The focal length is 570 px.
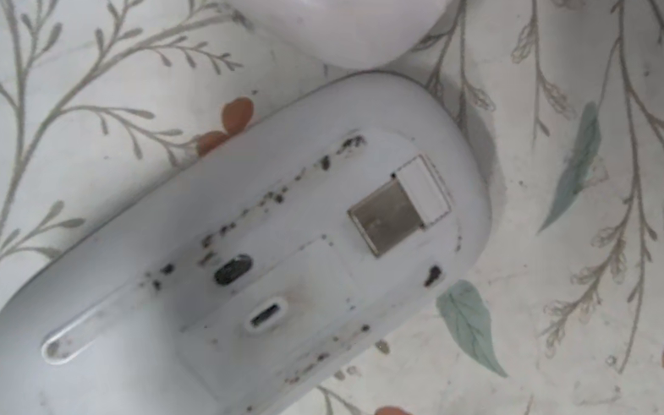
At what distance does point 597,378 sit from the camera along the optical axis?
6.40 inches

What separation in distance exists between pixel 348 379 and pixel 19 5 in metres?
0.114

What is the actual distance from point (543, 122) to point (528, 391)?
0.240 feet

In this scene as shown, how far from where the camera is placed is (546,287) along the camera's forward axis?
0.506 ft

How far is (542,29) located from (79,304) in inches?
4.67

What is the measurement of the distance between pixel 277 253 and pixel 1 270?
0.070 metres

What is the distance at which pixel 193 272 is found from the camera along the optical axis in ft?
0.402

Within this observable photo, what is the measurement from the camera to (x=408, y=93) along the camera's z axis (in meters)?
0.120

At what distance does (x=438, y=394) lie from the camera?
16.1cm

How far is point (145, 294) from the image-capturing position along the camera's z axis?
0.122 metres

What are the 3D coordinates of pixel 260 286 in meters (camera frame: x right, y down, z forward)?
(-0.014, 0.015, 0.125)

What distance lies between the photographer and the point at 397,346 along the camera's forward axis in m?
0.157

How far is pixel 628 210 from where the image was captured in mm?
149

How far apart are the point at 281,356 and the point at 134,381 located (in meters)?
0.029

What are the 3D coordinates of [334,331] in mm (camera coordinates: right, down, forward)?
(2, 25, 129)

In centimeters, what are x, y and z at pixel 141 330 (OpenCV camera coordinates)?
(-3.6, 2.2, 12.4)

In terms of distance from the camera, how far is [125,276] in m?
0.122

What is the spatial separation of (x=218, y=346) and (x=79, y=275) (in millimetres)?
30
